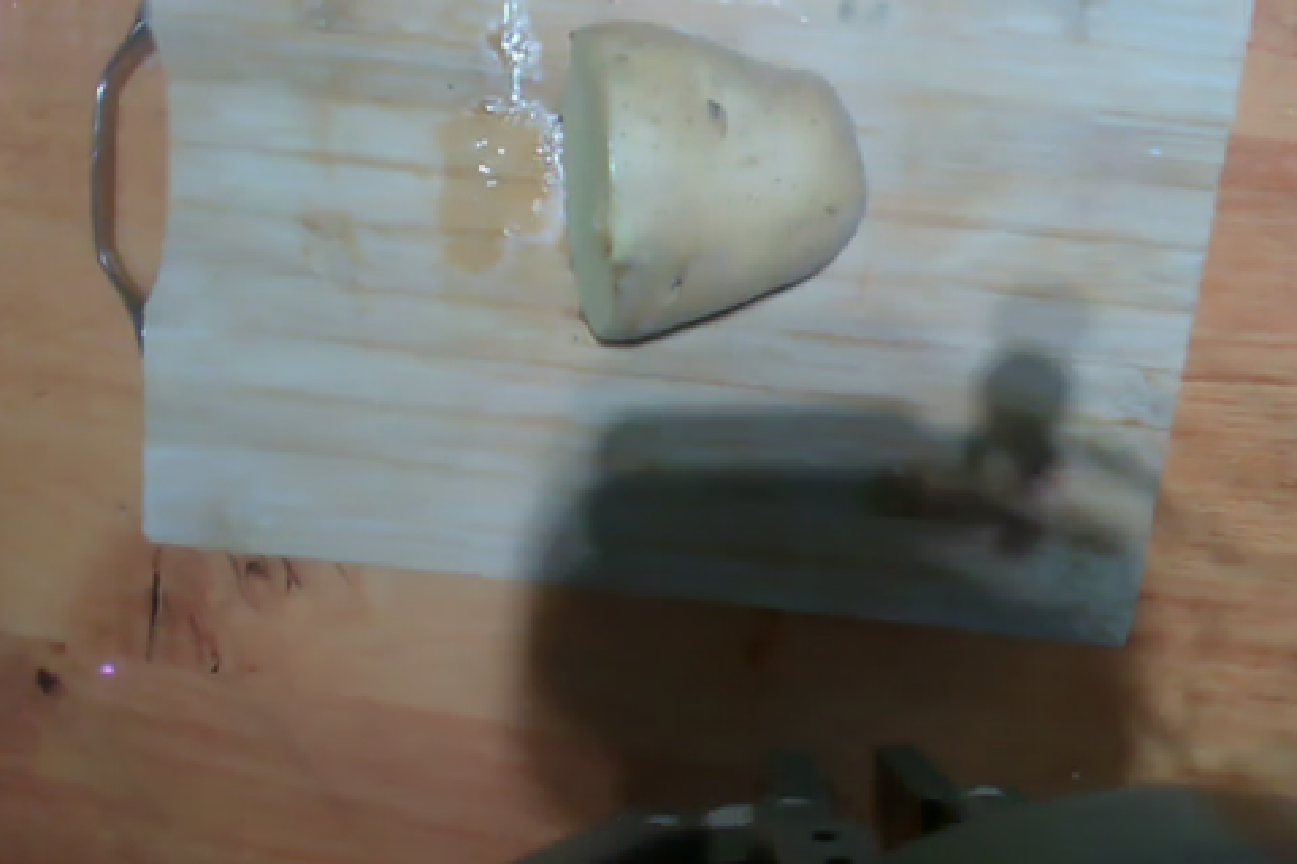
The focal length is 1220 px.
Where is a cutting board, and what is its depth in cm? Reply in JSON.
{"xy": [873, 450], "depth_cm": 40.2}
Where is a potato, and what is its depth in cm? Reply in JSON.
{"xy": [710, 136], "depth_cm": 32.5}
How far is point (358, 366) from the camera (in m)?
0.400
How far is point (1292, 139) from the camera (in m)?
0.390
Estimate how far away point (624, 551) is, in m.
0.413
